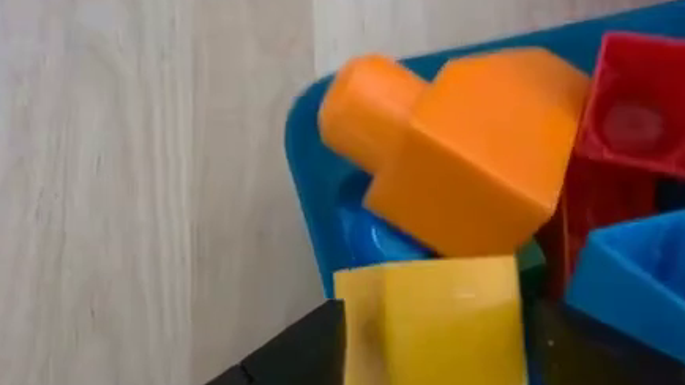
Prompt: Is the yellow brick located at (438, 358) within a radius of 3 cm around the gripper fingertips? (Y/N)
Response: Y

